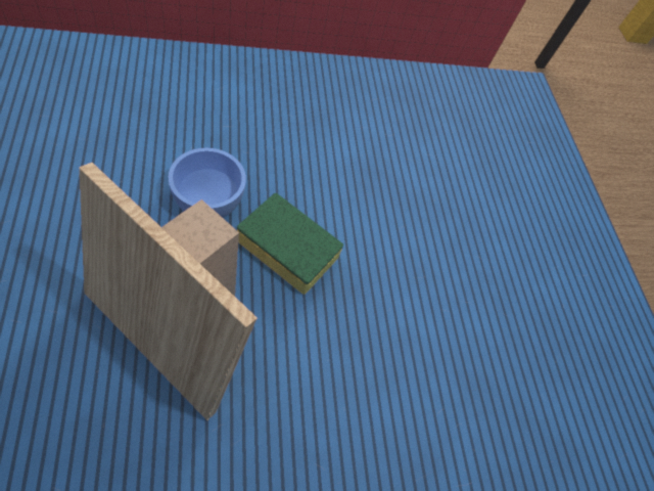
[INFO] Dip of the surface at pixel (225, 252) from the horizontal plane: 90 degrees
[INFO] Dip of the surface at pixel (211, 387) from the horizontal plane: 77 degrees
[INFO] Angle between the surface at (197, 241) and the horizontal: 0 degrees
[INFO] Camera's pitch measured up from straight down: 32 degrees
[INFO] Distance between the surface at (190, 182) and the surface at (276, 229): 12cm
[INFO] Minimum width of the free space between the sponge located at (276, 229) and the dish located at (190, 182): 2cm
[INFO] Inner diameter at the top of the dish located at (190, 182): 8cm
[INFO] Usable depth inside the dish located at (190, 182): 3cm
